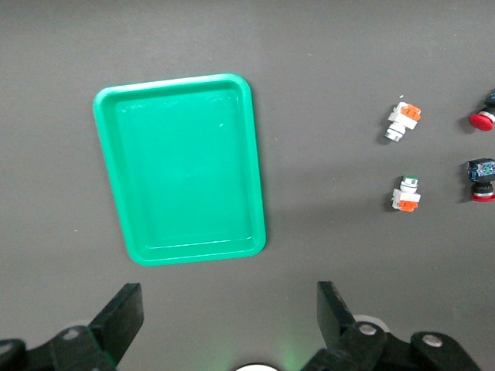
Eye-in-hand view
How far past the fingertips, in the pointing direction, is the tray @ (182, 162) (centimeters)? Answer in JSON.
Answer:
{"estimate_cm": 39.3}
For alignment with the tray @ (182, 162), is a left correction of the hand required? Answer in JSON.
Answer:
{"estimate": true}
